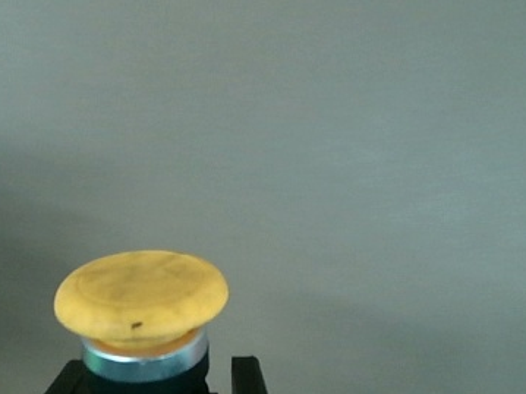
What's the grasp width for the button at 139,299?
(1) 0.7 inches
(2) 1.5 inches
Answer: 2
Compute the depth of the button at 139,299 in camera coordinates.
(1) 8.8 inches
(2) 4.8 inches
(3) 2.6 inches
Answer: 2
